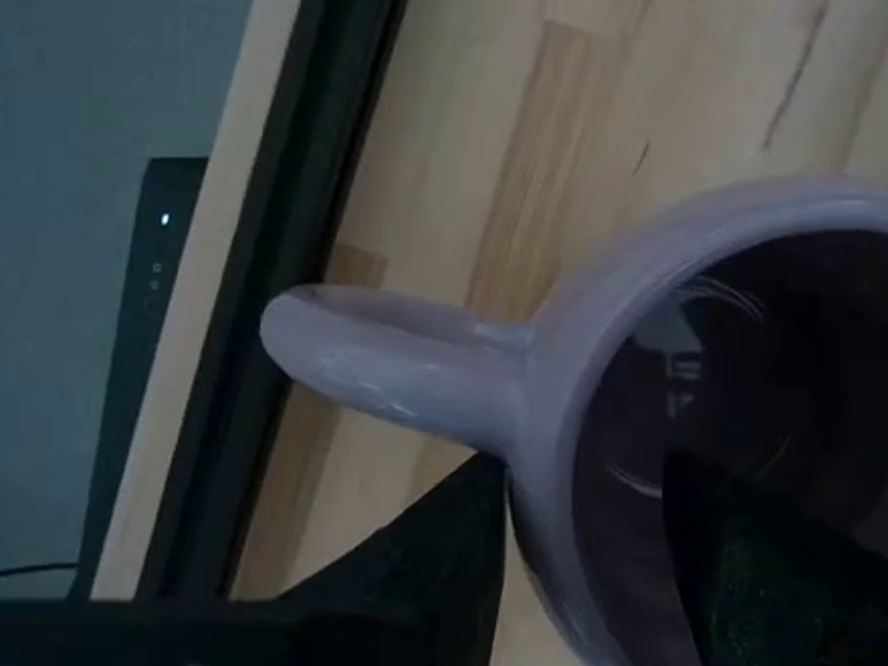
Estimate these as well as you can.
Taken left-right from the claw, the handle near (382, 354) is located 3.5 cm left.
